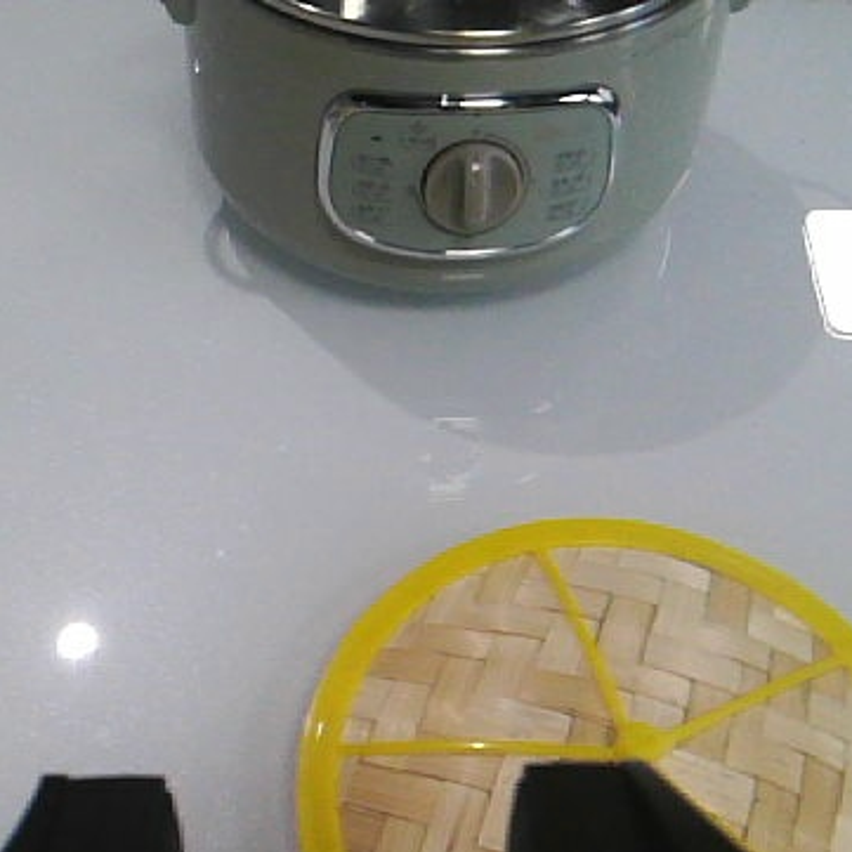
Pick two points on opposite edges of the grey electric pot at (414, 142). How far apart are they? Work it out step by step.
Physical size: about 22.2 cm
Edges: (201, 146), (692, 146)
Apparent size = 692 - 201 = 491 px
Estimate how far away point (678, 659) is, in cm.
41.1
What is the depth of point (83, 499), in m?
0.491
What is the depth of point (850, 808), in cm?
38.2
